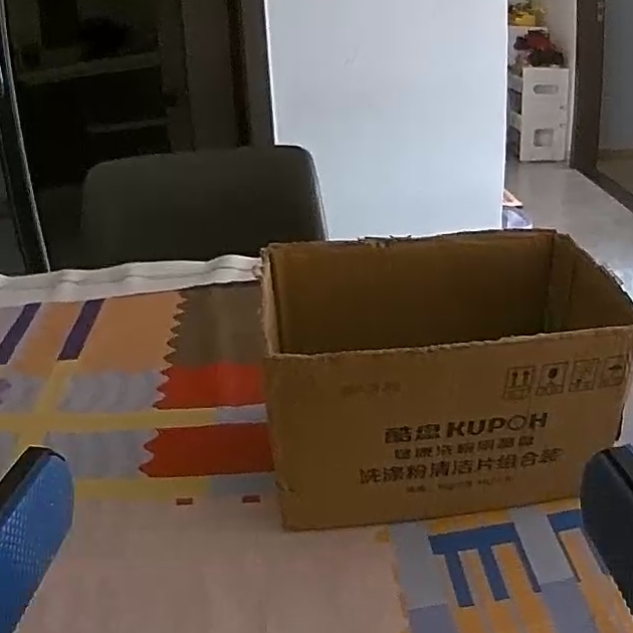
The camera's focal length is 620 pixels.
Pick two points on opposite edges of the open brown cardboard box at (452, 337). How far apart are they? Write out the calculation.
Actual span ≈ 20.5 cm
Opposite edges: (445, 234), (465, 514)
Span in the image = sqrt((465 - 445)^2 + (514 - 234)^2) = 281 px
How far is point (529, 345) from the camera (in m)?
0.33
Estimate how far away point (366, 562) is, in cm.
37.3
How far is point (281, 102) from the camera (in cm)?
146.9
